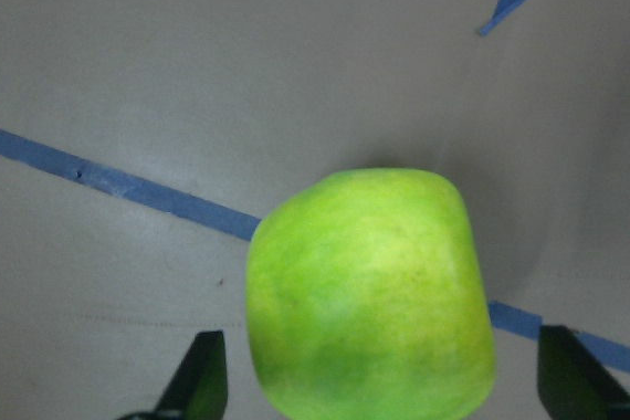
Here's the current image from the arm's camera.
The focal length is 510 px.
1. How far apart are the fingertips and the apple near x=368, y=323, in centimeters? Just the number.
3.8
